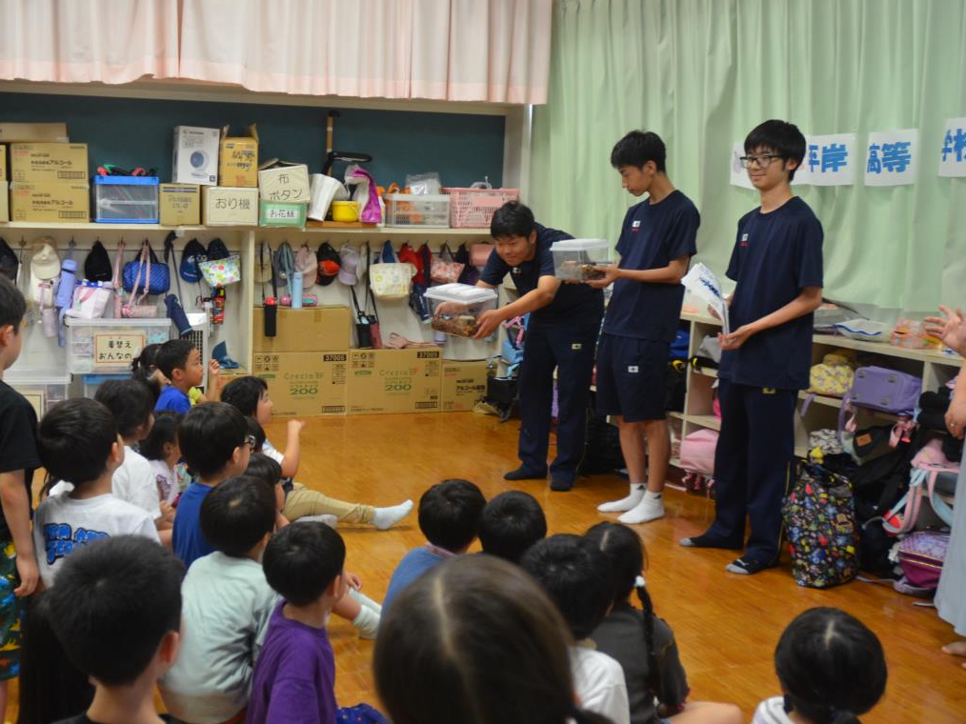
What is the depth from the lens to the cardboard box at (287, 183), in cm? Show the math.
Opposite edges: (258, 183), (310, 183)
True span across the line of sight ≈ 31.8 cm
Span in the image = 310 − 258 = 52 px
Focal length ≈ 1030 px
Distance = focal length × true span ÷ span in the image = 1030 × 31.8 ÷ 52 = 629.9 cm
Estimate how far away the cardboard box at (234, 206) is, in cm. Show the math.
Opposite edges: (202, 206), (259, 206)
True span across the line of sight ≈ 34.0 cm
Span in the image = 259 − 202 = 57 px
Distance = focal length × true span ÷ span in the image = 1030 × 34.0 ÷ 57 = 614.4 cm
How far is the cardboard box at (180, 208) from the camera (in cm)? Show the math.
Opposite edges: (158, 205), (201, 205)
True span across the line of sight ≈ 26.0 cm
Span in the image = 201 − 158 = 43 px
Distance = focal length × true span ÷ span in the image = 1030 × 26.0 ÷ 43 = 622.8 cm
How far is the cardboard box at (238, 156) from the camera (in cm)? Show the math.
Opposite edges: (249, 127), (248, 187)
True span across the line of sight ≈ 36.7 cm
Span in the image = √((249 − 248)² + (187 − 127)²) = 60 px
Distance = focal length × true span ÷ span in the image = 1030 × 36.7 ÷ 60 = 630.0 cm
